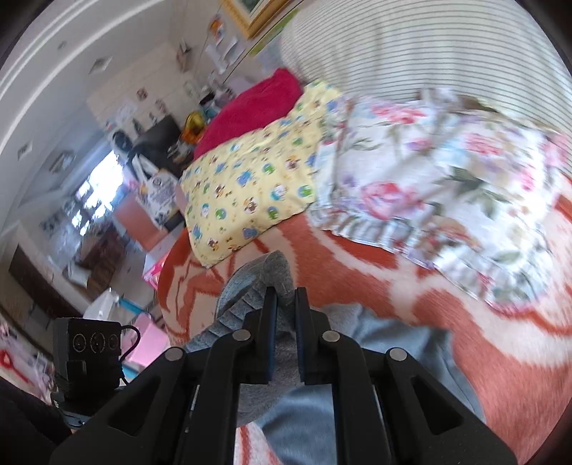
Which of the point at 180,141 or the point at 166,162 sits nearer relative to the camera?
the point at 166,162

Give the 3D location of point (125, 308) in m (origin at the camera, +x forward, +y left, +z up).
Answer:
(1.394, 1.310, -0.589)

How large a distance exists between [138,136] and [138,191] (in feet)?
3.54

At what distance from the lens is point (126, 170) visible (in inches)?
50.99

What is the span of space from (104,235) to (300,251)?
431.5 centimetres

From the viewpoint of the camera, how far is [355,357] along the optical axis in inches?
2.52

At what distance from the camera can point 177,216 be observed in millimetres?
1550

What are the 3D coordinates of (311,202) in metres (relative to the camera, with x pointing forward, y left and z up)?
(0.430, -0.053, 0.068)

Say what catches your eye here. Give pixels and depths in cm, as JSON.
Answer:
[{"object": "pants", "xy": [257, 282], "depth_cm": 11.9}, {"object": "blanket", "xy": [446, 322], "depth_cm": 19.2}, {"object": "pink cushion", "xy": [250, 103], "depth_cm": 56.8}, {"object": "yellow pillow", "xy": [250, 192], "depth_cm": 43.4}, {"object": "floral cloth", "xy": [446, 185], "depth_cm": 22.4}]

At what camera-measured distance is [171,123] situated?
6.551 ft

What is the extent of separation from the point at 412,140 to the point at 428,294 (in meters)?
0.23

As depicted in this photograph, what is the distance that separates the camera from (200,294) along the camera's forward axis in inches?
18.91

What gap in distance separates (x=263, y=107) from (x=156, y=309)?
1.93 m

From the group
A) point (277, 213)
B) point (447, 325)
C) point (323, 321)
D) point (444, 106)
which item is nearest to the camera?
point (323, 321)

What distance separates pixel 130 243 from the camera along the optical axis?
3518mm

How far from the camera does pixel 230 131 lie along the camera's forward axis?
0.58m

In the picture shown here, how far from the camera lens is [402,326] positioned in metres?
0.21

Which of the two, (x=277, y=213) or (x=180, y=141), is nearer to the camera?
(x=277, y=213)
